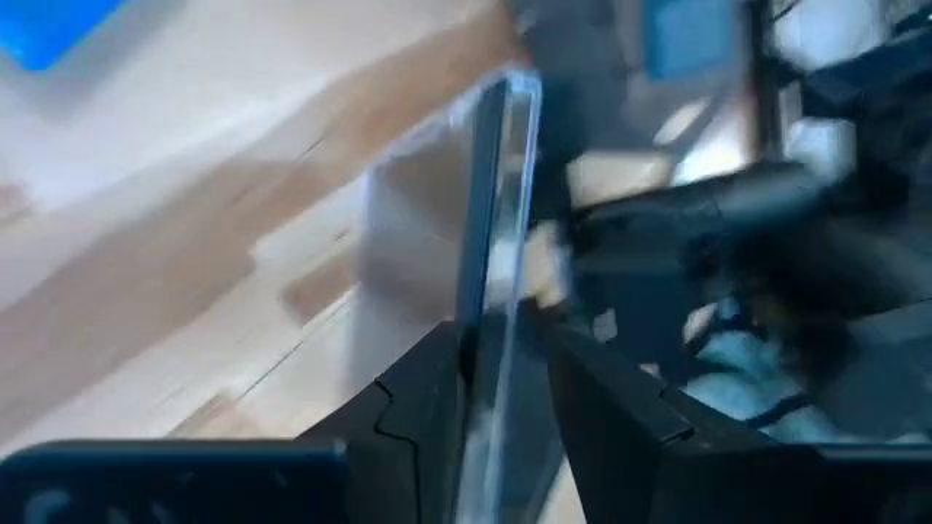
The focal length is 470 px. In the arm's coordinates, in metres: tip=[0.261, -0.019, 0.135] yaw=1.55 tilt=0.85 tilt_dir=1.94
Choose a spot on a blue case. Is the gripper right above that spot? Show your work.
Blue case: pixel (44, 24)
Where the gripper would land: (266, 299)
Offset right in the image ≈ -0.069 m
Offset up in the image ≈ 0.093 m
Image right, in the arm's axes = (cos(yaw), sin(yaw)) = (cos(1.55), sin(1.55)) = (0.021, 1.000)
Image up, in the arm's axes = (-sin(yaw), cos(yaw)) = (-1.000, 0.021)
Move = offset right × image right + offset up × image up = -0.069 × (0.021, 1.000) + 0.093 × (-1.000, 0.021) = (-0.094, -0.067) m
Goal = tip + move = (0.261, -0.019) + (-0.094, -0.067) = (0.167, -0.086) m
Length of the move = √((-0.094)² + (-0.067)²) = 0.115 m
Lined up (within 0.02 m)? 0.115 ≥ 0.02, so no
